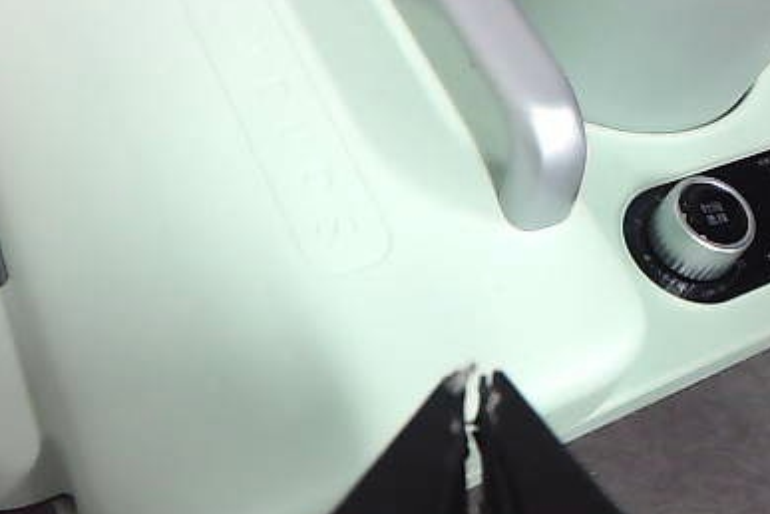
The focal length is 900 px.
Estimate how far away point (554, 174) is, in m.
0.265
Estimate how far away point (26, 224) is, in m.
0.242
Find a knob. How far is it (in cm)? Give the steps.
Location: (701, 224)
Endpoints: (667, 194), (735, 261)
Size in the image = √((735 - 667)² + (261 - 194)²) = 95 px
Physical size ≈ 3.3 cm
Distance = focal length × physical size / size in the image = 900 × 3.3 / 95 = 31.3 cm
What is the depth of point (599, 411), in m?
0.284
